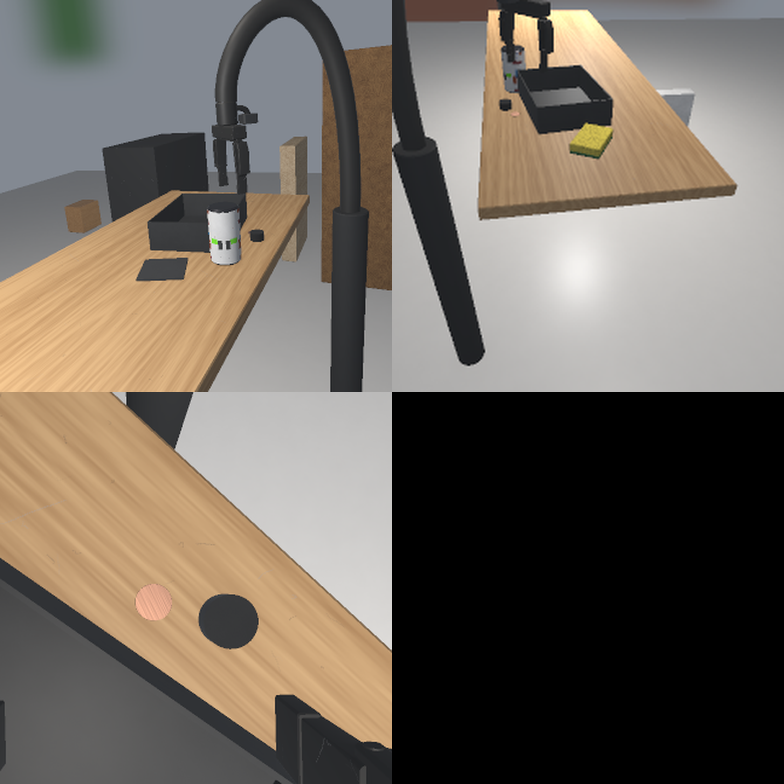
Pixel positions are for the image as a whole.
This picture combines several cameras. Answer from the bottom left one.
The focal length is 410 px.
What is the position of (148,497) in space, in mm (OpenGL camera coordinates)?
(-31, 59, -268)

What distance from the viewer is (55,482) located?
0.258m

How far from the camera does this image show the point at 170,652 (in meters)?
0.270

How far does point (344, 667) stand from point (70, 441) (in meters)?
0.234

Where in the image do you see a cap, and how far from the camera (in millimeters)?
[228, 620], 255 millimeters

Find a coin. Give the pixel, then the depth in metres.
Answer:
(154,602), 0.266 metres

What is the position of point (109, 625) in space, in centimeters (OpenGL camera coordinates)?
(-5.7, -2.5, -26.3)

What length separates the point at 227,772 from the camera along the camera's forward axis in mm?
273

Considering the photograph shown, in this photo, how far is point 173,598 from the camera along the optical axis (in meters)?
0.270

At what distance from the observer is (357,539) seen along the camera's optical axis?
1151 mm

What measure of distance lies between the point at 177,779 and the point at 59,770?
0.252 ft

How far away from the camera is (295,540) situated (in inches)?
44.25

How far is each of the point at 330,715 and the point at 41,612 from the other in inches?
7.95

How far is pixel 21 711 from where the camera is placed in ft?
0.823

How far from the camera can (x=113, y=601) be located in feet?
0.865

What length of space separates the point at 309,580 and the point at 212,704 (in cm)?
10.4
